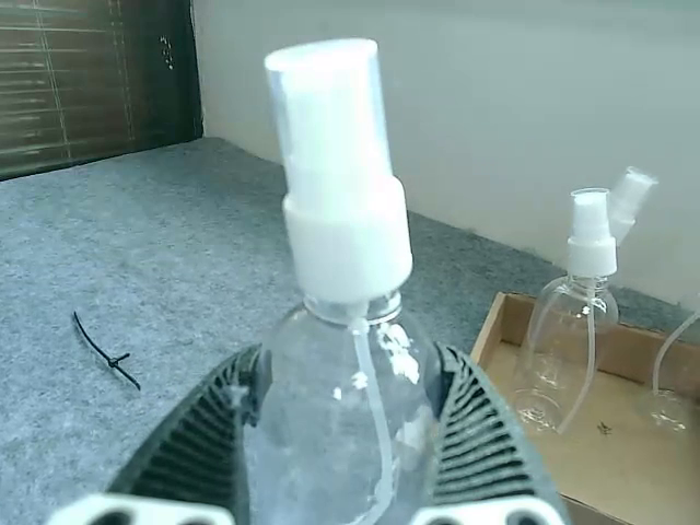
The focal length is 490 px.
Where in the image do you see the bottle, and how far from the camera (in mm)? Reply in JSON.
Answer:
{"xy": [340, 438], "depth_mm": 104}

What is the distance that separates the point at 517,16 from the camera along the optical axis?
0.43 meters

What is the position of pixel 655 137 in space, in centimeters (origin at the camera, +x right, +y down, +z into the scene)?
(23.4, -10.1, 39.5)

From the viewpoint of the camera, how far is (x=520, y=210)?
0.49 m

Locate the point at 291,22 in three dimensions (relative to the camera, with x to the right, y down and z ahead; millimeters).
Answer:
(-83, -283, 581)

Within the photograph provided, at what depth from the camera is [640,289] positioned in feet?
1.45

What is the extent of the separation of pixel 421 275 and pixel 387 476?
342mm

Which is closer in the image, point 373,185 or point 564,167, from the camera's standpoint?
point 373,185

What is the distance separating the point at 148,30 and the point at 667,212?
65.8cm

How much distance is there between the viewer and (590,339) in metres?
0.26

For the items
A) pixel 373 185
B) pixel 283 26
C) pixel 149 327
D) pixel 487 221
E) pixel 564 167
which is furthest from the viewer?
pixel 283 26

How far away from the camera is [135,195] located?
55.9 cm

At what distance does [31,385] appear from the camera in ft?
1.00

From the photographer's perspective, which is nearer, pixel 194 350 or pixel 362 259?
pixel 362 259

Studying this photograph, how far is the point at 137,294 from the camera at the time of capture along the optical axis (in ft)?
1.29

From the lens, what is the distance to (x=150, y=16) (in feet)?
2.17

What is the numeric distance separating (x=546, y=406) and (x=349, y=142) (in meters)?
0.28

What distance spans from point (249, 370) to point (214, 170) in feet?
1.88
